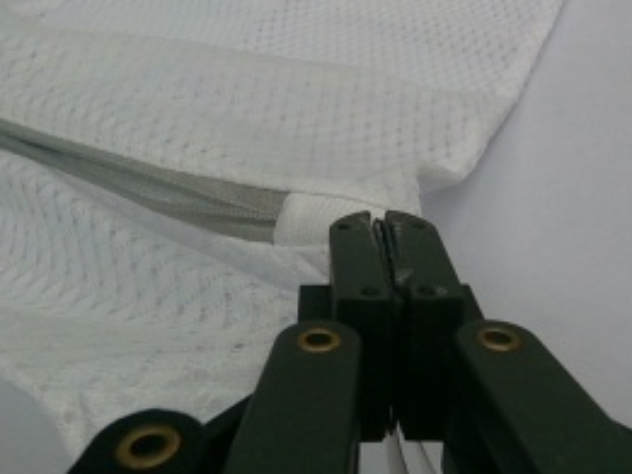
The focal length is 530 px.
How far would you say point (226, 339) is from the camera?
0.547 ft

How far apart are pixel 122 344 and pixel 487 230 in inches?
5.14

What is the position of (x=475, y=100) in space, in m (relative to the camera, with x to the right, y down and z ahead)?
(0.073, -0.062, 0.234)

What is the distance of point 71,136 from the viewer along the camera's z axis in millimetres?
207

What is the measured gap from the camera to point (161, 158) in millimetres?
200

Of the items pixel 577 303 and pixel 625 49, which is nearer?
pixel 577 303

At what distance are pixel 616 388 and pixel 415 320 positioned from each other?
10.5cm

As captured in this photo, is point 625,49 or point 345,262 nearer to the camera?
point 345,262

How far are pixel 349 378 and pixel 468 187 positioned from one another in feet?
0.52

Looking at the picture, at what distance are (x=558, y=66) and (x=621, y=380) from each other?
173mm

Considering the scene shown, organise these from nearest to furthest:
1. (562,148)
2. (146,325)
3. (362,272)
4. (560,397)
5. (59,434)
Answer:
(560,397), (362,272), (59,434), (146,325), (562,148)

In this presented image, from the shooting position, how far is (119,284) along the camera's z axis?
18.1 centimetres

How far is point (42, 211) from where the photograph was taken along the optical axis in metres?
0.20

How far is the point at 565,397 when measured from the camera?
0.06 metres

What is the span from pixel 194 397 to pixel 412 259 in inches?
3.31

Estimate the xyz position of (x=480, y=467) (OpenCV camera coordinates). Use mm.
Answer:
(22, 30, 67)

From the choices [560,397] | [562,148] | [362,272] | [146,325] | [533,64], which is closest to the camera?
[560,397]

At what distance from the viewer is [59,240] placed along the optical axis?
19.4cm

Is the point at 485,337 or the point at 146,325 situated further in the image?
the point at 146,325

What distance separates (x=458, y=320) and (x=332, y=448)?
0.107 ft

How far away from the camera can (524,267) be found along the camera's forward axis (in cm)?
17.8

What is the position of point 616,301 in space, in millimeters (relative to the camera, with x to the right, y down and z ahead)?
(98, 21, 166)

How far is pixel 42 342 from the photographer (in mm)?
170
